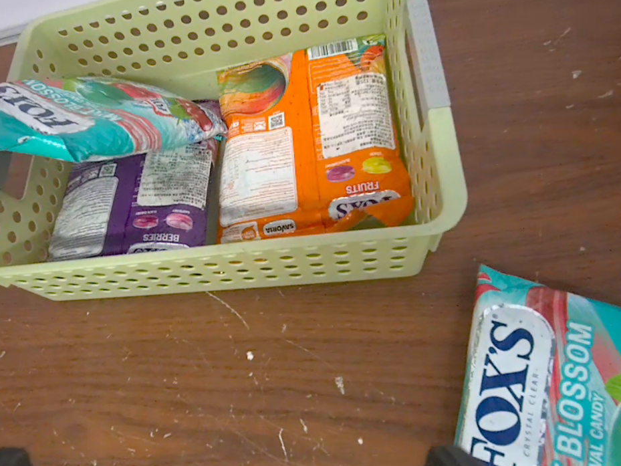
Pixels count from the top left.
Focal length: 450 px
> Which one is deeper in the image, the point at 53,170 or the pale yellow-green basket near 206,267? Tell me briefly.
The point at 53,170 is further away.
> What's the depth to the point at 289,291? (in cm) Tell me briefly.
Estimated at 31.3 centimeters.
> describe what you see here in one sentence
a pale green plastic basket holding teal, purple and orange bags of candy sits on a scuffed brown wooden surface, with another teal bag lying outside it.
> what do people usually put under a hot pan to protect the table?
a trivet
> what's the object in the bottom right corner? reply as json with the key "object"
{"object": "teal bag of fox's candy"}
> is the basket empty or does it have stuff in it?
it has a few things in it.
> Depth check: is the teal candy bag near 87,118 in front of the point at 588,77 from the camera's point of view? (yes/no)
Yes
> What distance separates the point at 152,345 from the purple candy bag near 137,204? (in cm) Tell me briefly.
Somewhere around 9.5 centimeters.
